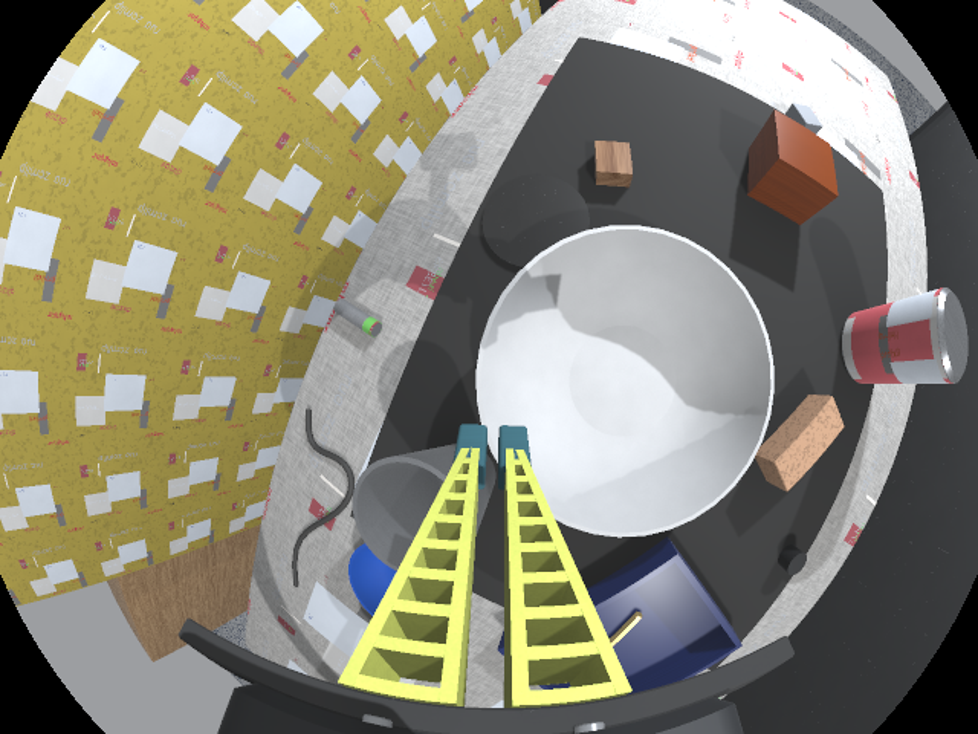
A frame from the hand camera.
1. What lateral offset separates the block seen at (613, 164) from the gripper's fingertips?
right by 92 mm
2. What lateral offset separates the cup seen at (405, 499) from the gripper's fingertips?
left by 60 mm
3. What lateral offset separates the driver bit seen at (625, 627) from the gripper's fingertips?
right by 115 mm
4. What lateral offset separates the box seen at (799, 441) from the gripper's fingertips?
right by 221 mm
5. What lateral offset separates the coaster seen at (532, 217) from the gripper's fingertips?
right by 29 mm
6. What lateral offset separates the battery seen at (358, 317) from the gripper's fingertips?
left by 117 mm
